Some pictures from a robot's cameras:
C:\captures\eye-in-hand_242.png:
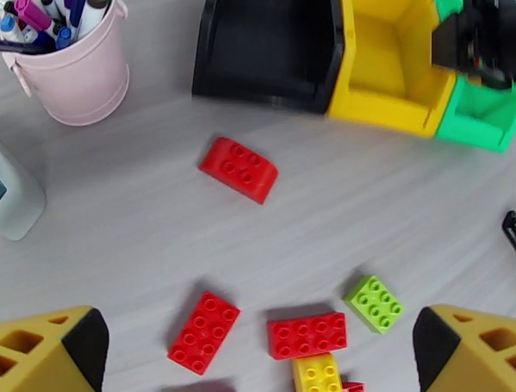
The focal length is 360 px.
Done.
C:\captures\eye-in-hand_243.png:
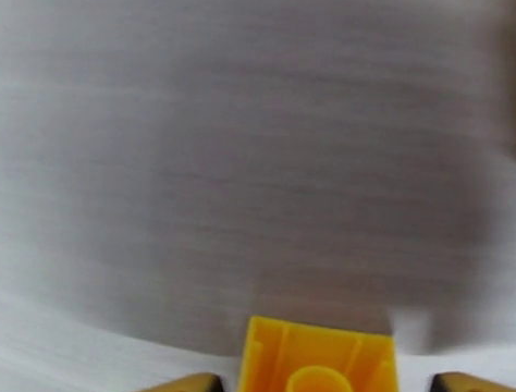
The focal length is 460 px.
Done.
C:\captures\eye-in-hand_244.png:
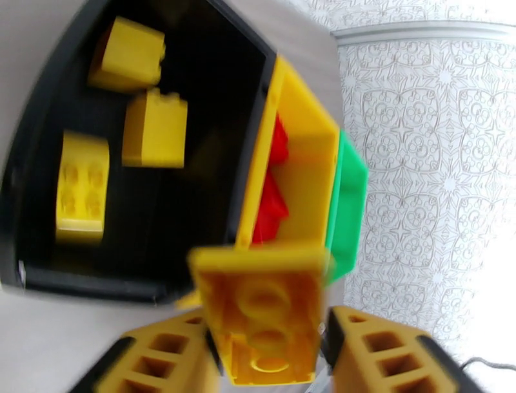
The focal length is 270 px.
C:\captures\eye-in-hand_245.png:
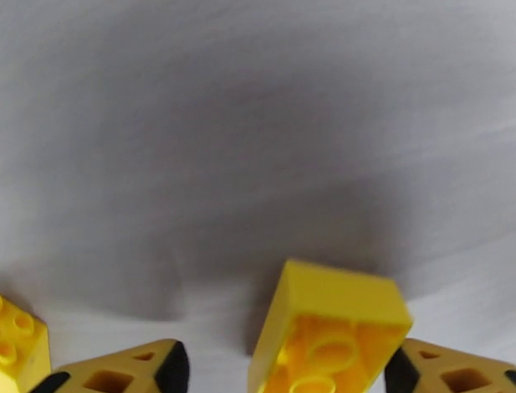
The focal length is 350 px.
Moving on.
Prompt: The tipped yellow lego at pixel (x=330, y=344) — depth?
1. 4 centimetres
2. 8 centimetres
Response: 2

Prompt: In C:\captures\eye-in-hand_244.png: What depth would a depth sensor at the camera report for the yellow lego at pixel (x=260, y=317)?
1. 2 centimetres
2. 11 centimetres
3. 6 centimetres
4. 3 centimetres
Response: 3

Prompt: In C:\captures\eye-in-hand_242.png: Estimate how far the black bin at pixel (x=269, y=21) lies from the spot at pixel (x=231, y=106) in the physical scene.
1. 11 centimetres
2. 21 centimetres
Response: 1

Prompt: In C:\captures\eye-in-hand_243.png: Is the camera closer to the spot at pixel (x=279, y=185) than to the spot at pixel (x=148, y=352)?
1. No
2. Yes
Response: 2

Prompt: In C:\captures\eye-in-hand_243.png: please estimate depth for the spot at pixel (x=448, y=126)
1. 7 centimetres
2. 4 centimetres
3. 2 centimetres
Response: 1

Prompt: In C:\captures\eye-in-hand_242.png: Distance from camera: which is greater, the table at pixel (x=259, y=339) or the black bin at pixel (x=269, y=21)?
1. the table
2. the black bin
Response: 2

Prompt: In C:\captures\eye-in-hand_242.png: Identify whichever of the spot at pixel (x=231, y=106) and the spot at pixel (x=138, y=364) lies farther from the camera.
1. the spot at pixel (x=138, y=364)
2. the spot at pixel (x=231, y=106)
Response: 2

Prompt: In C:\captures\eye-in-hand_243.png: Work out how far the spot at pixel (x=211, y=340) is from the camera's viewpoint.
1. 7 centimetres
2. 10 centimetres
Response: 2

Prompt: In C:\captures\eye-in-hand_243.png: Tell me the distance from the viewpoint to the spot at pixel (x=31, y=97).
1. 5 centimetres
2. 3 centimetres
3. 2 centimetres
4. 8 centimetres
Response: 4

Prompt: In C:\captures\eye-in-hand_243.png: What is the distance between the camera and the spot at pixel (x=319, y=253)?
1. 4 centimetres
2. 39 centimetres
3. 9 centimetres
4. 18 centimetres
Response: 3

